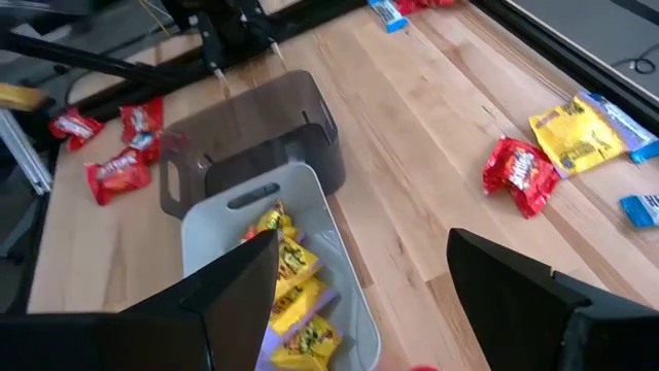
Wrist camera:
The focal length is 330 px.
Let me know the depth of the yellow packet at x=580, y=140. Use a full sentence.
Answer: The distance from the camera to the yellow packet at x=580, y=140 is 33.9 cm.
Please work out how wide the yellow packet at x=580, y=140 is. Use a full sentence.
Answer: A gripper closing on the yellow packet at x=580, y=140 needs an opening of about 7.0 cm.
